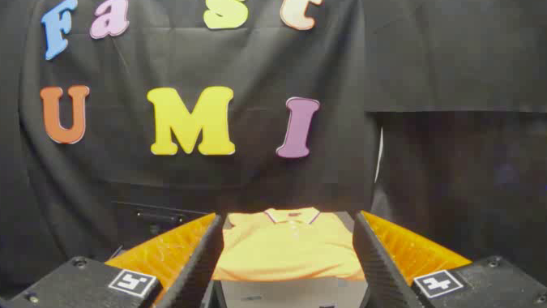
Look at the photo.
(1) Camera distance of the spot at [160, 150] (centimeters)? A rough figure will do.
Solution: 104 cm
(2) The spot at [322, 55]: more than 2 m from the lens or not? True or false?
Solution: false
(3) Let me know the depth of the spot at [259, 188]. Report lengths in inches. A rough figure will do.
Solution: 45 in
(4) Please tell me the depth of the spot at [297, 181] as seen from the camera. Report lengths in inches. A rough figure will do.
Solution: 46 in
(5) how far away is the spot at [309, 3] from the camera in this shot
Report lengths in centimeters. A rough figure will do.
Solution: 98 cm
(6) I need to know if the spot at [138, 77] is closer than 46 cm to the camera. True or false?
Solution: false
